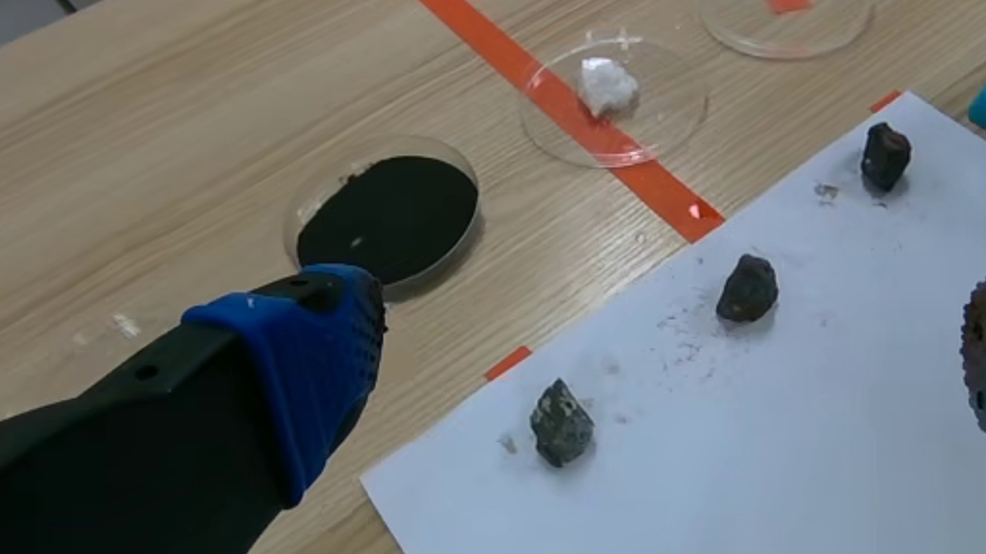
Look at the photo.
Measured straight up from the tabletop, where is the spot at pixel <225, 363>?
~0.191 meters
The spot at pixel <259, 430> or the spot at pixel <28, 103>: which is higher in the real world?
The spot at pixel <259, 430>
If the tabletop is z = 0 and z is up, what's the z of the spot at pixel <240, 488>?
~0.179 meters
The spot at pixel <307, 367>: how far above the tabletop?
~0.181 meters
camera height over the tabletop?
~0.258 meters
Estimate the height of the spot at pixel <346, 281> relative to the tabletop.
~0.181 meters
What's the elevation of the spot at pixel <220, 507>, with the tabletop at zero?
~0.181 meters
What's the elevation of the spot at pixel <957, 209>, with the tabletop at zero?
~0.000 meters
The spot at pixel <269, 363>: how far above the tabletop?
~0.187 meters
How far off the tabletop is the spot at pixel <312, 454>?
~0.171 meters
